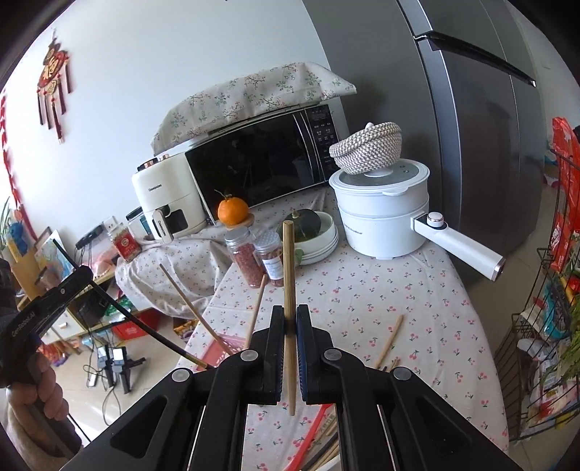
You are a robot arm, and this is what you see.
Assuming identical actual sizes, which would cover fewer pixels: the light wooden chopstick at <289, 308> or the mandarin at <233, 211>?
The mandarin.
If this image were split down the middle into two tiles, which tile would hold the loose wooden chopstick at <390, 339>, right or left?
Right.
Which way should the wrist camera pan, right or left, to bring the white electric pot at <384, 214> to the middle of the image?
Right.
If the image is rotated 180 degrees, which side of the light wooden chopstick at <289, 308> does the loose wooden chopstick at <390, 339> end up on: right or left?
Left.
